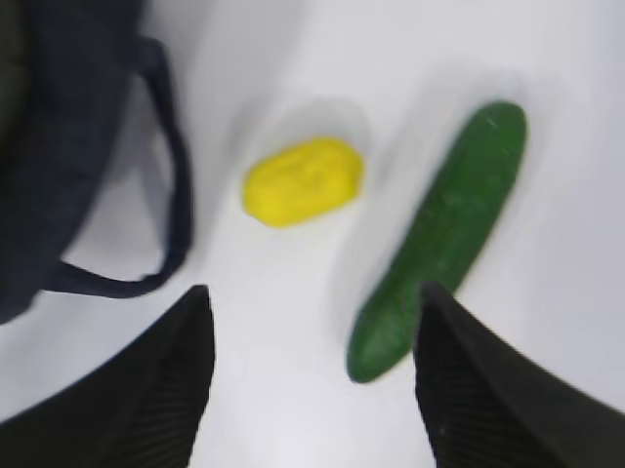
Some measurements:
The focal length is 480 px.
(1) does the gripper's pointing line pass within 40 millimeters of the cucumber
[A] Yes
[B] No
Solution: B
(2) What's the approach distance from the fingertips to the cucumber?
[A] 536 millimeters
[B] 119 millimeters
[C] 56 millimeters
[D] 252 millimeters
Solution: B
